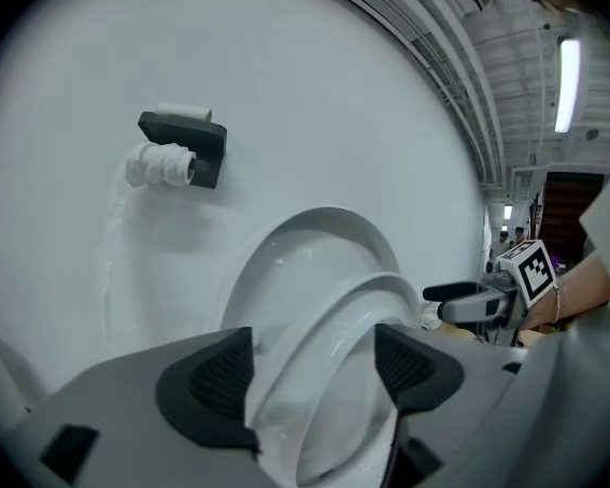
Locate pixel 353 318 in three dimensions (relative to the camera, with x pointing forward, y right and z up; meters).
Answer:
(0.146, 0.047, -0.074)

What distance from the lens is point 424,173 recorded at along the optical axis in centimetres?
71.1

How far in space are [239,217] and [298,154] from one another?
0.23 m

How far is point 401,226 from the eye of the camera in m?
0.62

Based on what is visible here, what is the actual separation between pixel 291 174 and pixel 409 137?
717mm

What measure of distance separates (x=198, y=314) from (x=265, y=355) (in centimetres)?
24.7

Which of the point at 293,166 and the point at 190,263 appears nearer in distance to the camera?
the point at 190,263

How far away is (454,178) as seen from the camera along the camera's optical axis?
98.1 centimetres

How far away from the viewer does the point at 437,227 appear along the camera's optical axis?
801mm

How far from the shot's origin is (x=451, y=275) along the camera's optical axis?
100.0 cm

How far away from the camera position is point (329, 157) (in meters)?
0.44

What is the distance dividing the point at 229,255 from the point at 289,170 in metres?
0.25

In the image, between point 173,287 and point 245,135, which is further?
point 245,135

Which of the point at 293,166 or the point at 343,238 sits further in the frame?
the point at 293,166

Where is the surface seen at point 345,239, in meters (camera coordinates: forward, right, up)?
(0.254, 0.065, 0.008)

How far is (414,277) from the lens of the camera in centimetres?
68.8

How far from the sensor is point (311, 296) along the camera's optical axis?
20.8 centimetres

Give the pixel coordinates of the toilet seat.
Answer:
(340, 320)
